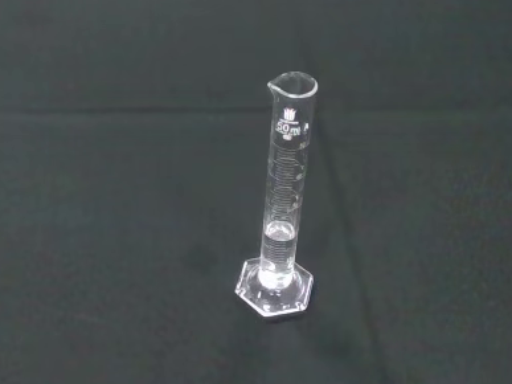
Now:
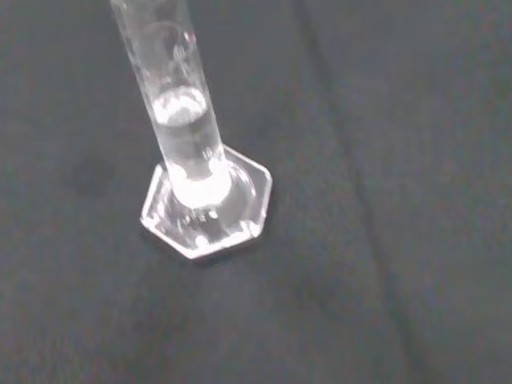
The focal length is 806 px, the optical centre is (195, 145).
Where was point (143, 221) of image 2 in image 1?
[236, 291]
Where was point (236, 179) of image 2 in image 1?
[293, 276]
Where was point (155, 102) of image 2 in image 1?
[268, 224]
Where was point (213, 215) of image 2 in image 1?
[278, 294]
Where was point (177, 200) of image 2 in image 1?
[259, 282]
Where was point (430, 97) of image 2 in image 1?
[407, 248]
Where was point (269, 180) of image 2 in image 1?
[311, 281]
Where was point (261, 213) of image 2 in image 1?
[305, 298]
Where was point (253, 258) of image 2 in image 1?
[299, 323]
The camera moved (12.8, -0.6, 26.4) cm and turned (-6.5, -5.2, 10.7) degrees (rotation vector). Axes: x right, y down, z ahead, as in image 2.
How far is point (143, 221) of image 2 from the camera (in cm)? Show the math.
In image 1: (236, 291)
Lens distortion: small
Without the rotation = (236, 291) rotated by (6.5, 5.2, -10.7) degrees = (326, 183)
Shift in x = 326 - 143 = 183 px
Pixels from centre = 326 - 195 = 131 px
Depth = (focal length * move right - pixels from centre * move ahead) / shift = (806 * 12.8 - 131 * 26.4) / 183 = (10316.8 - 3458.4) / 183 = 6858.4 / 183 = 37.5 cm
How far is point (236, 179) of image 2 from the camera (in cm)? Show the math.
In image 1: (293, 276)
Lens distortion: small
Without the rotation = (293, 276) rotated by (6.5, 5.2, -10.7) degrees = (381, 158)
Shift in x = 381 - 236 = 145 px
Pixels from centre = 381 - 195 = 186 px
Depth = (focal length * move right - pixels from centre * move ahead) / shift = (806 * 12.8 - 186 * 26.4) / 145 = (10316.8 - 4910.4) / 145 = 5406.4 / 145 = 37.3 cm
